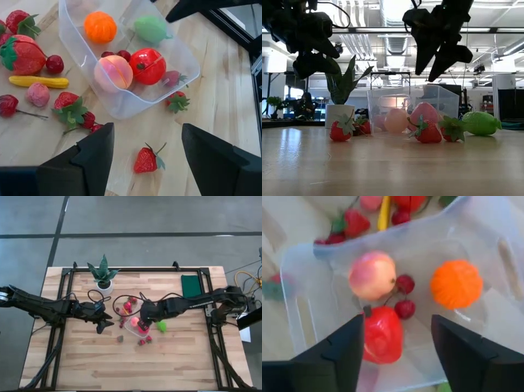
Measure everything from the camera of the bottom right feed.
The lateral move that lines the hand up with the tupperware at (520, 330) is 14 cm to the right.
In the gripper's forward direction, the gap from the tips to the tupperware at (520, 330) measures 8 cm.
